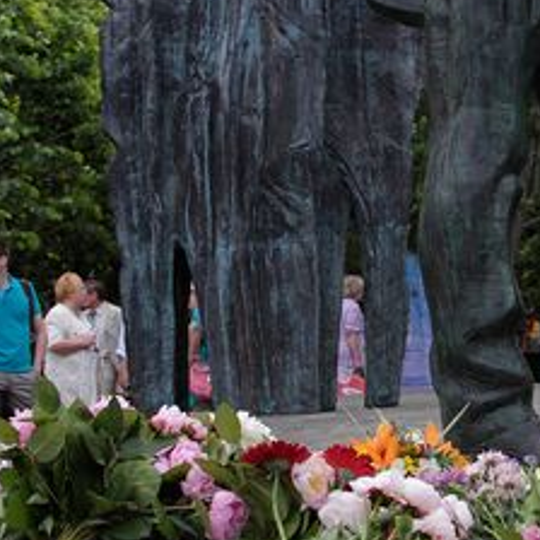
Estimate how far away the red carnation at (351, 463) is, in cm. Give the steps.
Opposite edges: (324, 450), (373, 472)
Physical size ≈ 9.3 cm
Size in the image = √((373 − 324)² + (472 − 450)²) = 54 px
Focal length ≈ 1600 px
Depth = focal length × physical size / size in the image = 1600 × 9.3 / 54 = 275.6 cm
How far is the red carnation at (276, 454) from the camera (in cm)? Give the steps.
Opposite edges: (242, 452), (310, 452)
Physical size ≈ 11.4 cm
Size in the image = 310 − 242 = 68 px
Depth = focal length × physical size / size in the image = 1600 × 11.4 / 68 = 268.2 cm
